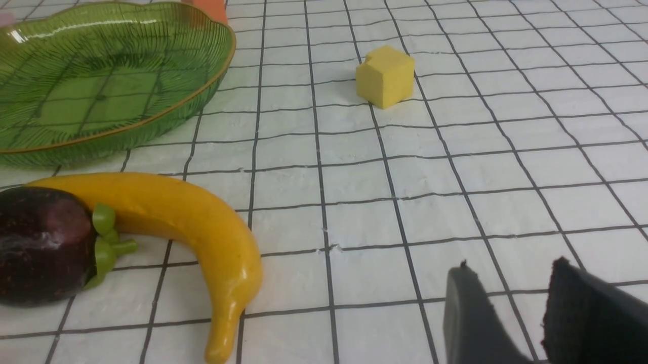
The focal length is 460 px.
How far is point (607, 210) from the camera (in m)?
0.29
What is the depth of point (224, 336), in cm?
21.4
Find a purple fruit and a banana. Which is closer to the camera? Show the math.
Purple fruit: pixel (48, 234), depth ~ 22.9 cm
Banana: pixel (167, 209), depth ~ 26.2 cm
Comparison: 22.9 < 26.2
Answer: purple fruit
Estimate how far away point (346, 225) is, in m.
0.29
